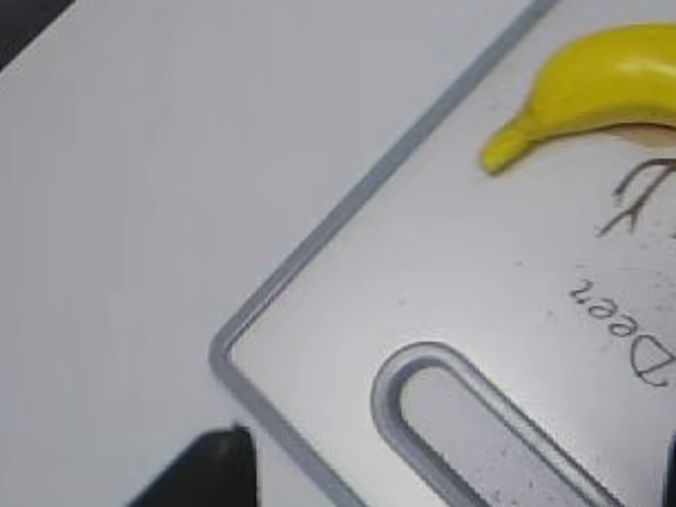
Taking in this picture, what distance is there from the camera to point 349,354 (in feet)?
1.30

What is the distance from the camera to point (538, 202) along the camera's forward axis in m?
0.39

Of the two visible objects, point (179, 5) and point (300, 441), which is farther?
point (179, 5)

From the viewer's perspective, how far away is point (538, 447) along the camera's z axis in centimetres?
37.1

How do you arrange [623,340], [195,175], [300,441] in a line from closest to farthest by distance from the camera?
[623,340], [300,441], [195,175]

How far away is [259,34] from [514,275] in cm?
14.7

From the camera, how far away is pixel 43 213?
0.45m

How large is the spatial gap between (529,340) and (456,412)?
0.119 feet

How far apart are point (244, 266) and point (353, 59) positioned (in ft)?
0.30

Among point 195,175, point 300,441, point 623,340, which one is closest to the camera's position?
point 623,340

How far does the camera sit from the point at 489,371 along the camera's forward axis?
1.253ft

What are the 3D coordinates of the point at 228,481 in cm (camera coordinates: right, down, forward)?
(-1.0, 2.1, 10.6)

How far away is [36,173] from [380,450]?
0.605ft

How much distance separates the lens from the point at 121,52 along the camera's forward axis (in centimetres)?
46.1

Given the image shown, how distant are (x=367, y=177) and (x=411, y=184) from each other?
17 millimetres

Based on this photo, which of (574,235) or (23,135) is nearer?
(574,235)

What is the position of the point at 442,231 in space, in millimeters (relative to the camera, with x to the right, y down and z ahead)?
(38, -8, 398)

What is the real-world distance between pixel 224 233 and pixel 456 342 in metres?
0.10

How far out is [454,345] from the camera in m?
0.39

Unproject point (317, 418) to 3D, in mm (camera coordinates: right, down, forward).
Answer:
(-7, 59, 396)

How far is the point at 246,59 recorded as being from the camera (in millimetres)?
444

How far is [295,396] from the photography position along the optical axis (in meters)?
0.40

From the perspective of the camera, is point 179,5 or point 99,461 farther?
point 179,5
